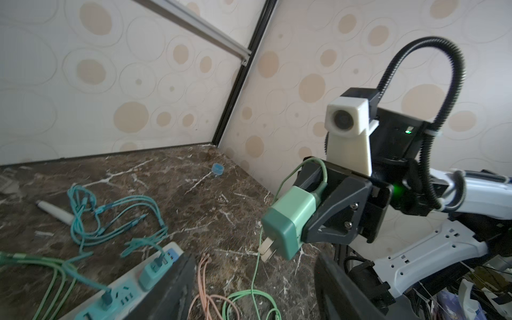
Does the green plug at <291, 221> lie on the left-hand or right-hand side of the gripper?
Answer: The green plug at <291, 221>? right.
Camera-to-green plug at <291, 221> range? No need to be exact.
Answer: 5 inches.
